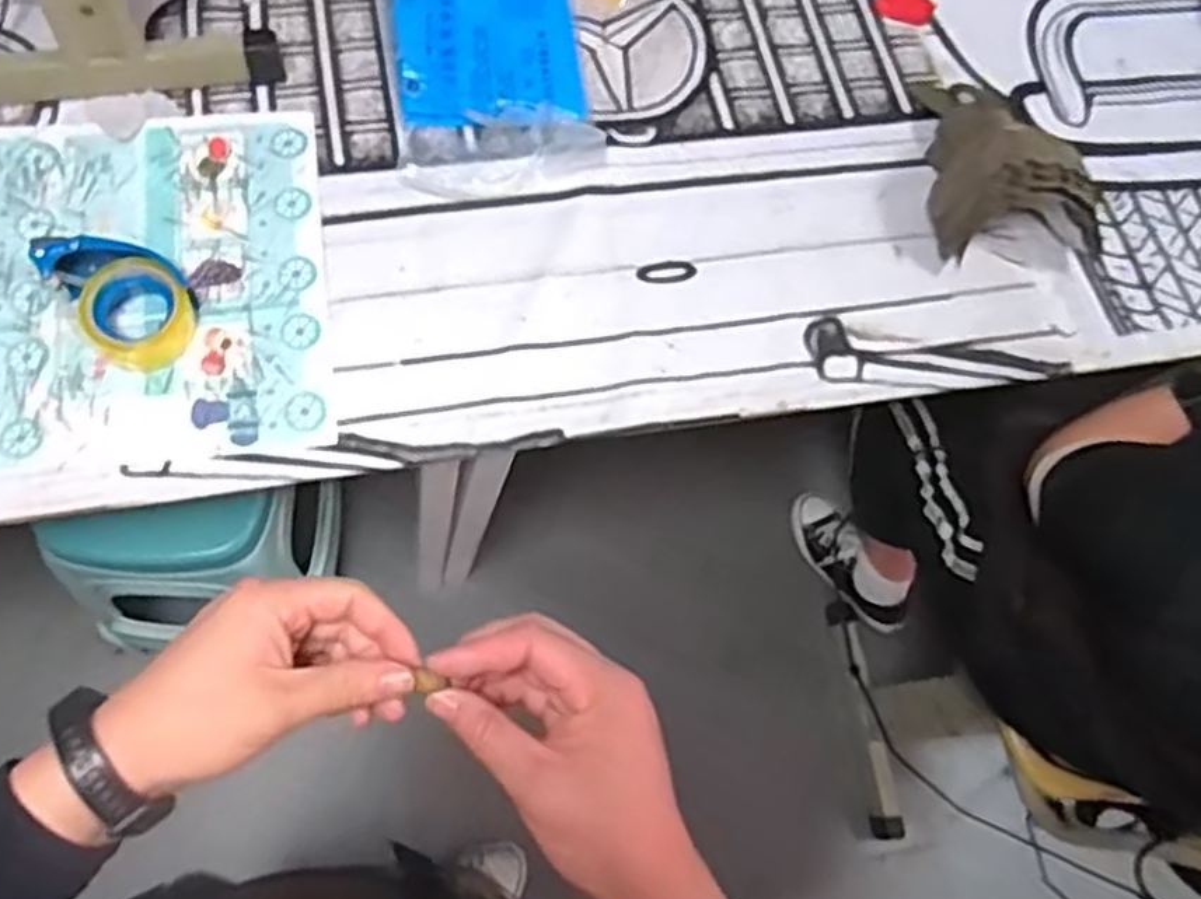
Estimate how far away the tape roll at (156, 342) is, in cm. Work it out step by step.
Edge pixels: (76, 315), (197, 315)
Real size ≈ 12.2 cm
Size in pixels = 197 - 76 = 121 px
Focal length ≈ 940 px
Depth = focal length × real size / size in pixels = 940 × 12.2 / 121 = 94.8 cm
